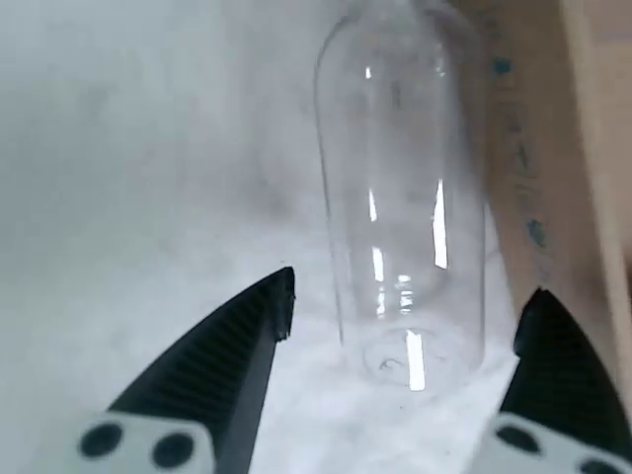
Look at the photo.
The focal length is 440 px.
From this vantage point, how far off is the box wall located at (x=594, y=148)?
(A) 0.195 meters
(B) 0.043 meters
(C) 0.415 meters
(D) 0.091 meters
D
Distance, the surface at (x=53, y=396) to the box wall located at (x=594, y=148)?
(A) 0.175 meters
(B) 0.303 meters
A
What distance is there between the surface at (x=343, y=47) and the surface at (x=67, y=129)?
(A) 0.087 meters
(B) 0.054 meters
(C) 0.140 meters
A
Could you estimate how far the surface at (x=255, y=391) is from the camera?
(A) 0.222 meters
(B) 0.103 meters
B
What depth does the camera see the surface at (x=243, y=187) at?
(A) 0.646 meters
(B) 0.391 meters
(C) 0.236 meters
(D) 0.143 meters
D
Need depth of the surface at (x=67, y=129) from the camera.
(A) 0.064 meters
(B) 0.280 meters
(C) 0.134 meters
(D) 0.030 meters
C
From the camera's point of view, how much farther is the surface at (x=359, y=334) than the surface at (x=343, y=47)?
0.022 meters.
